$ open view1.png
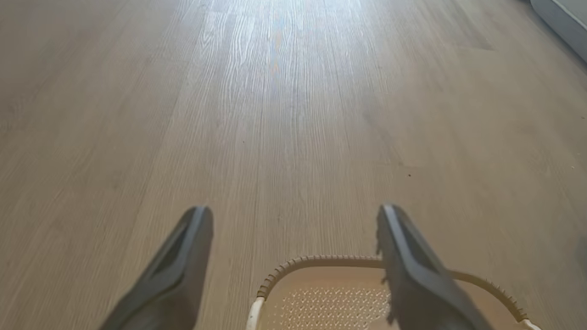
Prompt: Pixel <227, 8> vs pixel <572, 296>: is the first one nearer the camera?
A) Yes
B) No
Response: B

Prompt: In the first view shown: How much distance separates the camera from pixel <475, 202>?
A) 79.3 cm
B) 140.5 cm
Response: A

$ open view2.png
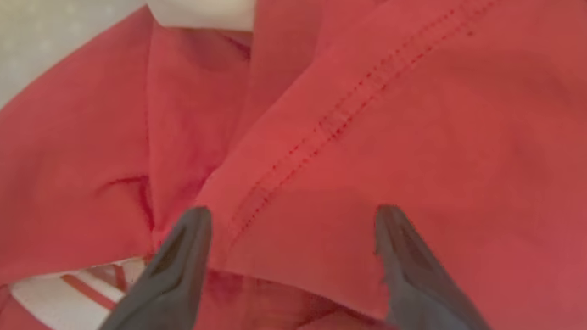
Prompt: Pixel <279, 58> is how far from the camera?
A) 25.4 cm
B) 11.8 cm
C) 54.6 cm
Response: B

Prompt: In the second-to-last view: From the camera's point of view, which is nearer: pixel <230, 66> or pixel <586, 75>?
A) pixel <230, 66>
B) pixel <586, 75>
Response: A

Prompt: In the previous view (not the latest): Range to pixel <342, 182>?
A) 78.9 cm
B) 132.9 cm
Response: A

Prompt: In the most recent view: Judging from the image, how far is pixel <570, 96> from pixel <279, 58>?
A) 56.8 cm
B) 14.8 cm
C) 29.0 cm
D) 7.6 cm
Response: D

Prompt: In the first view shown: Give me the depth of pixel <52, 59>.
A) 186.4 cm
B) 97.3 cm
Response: B

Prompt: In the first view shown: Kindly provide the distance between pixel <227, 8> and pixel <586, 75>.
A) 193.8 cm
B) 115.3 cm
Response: B

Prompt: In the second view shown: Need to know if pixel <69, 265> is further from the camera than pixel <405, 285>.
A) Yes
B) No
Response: A

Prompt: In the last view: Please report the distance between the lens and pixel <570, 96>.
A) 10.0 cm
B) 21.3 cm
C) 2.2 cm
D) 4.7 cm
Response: A

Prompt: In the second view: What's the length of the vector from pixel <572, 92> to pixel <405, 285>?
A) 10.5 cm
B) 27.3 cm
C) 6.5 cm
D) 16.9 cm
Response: C

